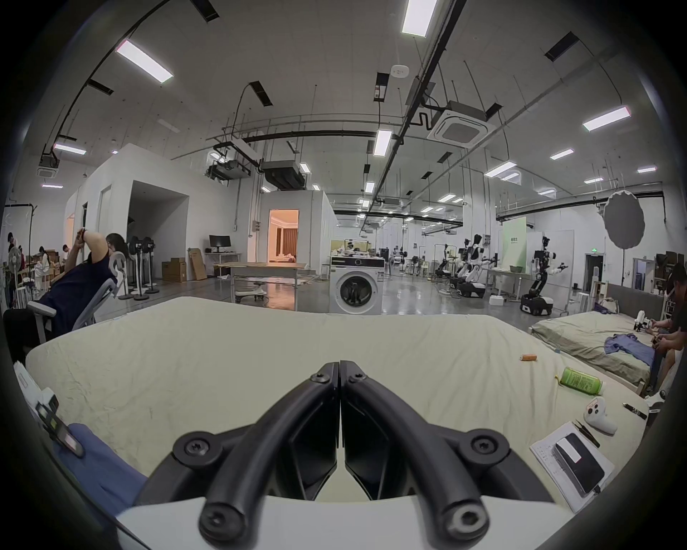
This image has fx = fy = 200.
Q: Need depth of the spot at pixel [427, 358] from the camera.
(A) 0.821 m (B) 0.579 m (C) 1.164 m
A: (B) 0.579 m
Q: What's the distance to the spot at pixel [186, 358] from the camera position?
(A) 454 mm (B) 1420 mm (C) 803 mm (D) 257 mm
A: (A) 454 mm
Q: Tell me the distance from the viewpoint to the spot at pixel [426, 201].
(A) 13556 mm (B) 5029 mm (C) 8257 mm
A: (C) 8257 mm
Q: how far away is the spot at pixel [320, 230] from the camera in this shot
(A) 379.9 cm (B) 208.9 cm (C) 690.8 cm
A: (C) 690.8 cm
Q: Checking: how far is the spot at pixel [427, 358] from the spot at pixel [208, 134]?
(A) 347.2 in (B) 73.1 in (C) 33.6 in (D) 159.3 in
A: (A) 347.2 in
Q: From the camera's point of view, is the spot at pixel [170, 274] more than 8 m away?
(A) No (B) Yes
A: (A) No
